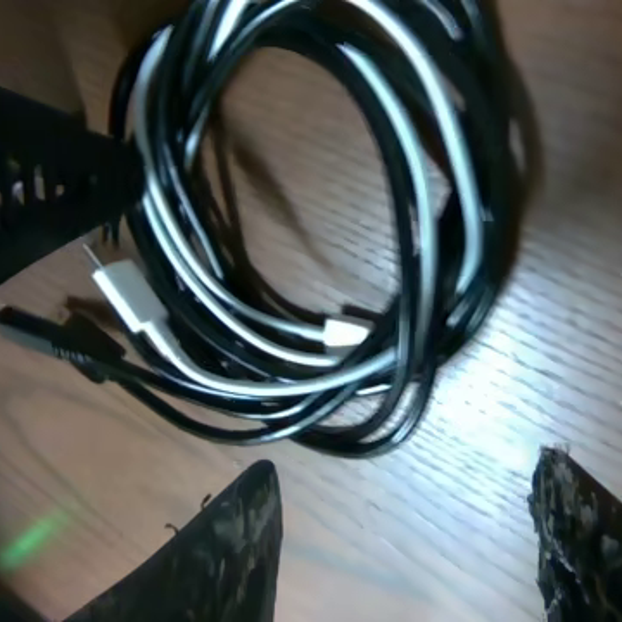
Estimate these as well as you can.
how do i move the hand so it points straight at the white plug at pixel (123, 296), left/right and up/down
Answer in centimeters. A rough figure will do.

8 centimetres left; 0 centimetres up

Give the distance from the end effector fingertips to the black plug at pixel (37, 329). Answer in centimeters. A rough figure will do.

16 centimetres

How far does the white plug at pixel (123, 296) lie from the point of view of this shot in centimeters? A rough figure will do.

17 centimetres

